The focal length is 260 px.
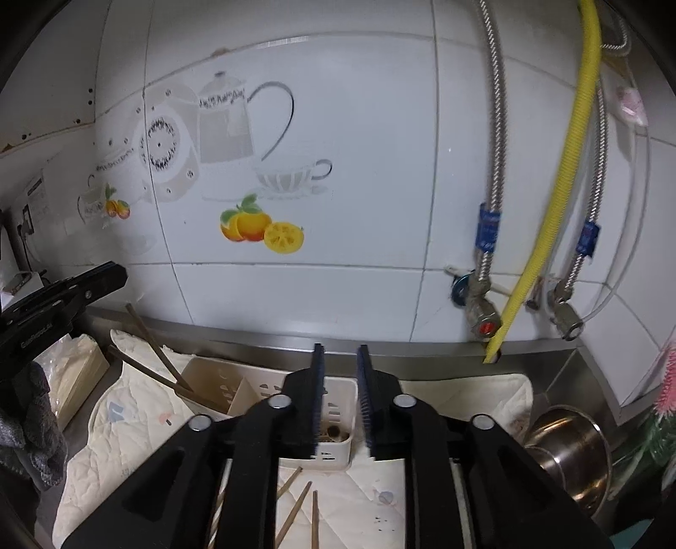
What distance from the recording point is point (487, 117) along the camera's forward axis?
0.590 feet

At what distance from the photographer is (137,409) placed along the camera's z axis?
12.67 inches

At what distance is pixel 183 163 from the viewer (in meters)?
0.24

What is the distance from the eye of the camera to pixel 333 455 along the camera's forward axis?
0.806ft

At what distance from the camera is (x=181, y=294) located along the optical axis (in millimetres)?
342

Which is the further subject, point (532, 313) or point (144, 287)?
point (144, 287)

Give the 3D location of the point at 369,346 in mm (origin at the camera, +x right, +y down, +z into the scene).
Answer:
(43, 79, 336)

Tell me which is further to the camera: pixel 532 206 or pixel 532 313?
pixel 532 313

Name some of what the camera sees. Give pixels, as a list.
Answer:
- steel pot (566, 444)
- quilted cloth (127, 444)

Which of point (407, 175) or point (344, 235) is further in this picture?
point (344, 235)

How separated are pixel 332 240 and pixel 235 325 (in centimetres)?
19.8

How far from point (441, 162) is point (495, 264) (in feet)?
0.44

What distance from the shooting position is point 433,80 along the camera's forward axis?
171mm

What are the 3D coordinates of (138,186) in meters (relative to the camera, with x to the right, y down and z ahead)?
(-0.265, -0.134, 0.252)

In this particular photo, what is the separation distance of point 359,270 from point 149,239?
0.965ft

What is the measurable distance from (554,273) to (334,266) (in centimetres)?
27.7

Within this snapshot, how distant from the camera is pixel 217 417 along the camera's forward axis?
0.713 ft

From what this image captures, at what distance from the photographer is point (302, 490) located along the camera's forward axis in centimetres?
25.6
